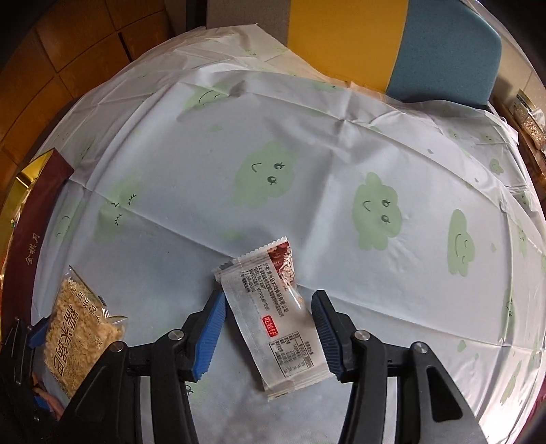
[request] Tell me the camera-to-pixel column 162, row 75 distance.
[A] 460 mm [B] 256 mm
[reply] B
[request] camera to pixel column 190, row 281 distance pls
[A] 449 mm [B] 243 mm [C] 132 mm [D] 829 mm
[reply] C
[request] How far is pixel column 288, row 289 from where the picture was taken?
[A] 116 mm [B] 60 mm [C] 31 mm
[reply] A
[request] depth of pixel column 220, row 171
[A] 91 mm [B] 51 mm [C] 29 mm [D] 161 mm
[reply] D
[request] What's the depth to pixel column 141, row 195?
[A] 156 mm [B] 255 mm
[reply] A
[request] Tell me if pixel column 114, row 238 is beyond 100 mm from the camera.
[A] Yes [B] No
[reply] A
